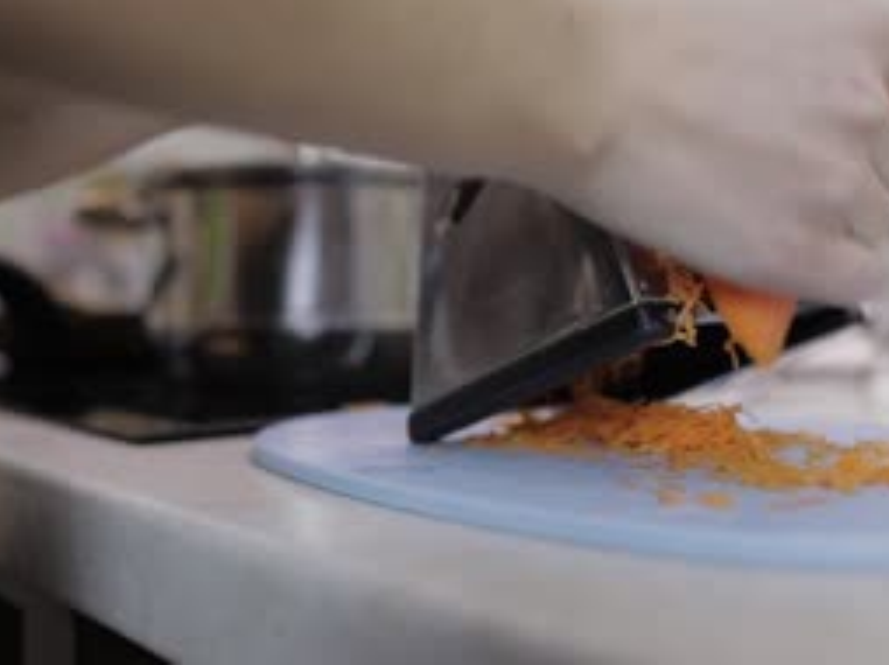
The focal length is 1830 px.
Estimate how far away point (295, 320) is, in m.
1.16
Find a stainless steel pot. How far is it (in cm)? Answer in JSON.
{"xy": [278, 267], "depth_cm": 117.6}
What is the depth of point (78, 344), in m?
1.19
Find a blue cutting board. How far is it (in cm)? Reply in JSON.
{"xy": [771, 523], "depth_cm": 55.5}
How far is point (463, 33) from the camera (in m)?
0.50
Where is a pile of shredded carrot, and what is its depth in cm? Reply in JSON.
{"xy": [715, 432], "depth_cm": 69.3}
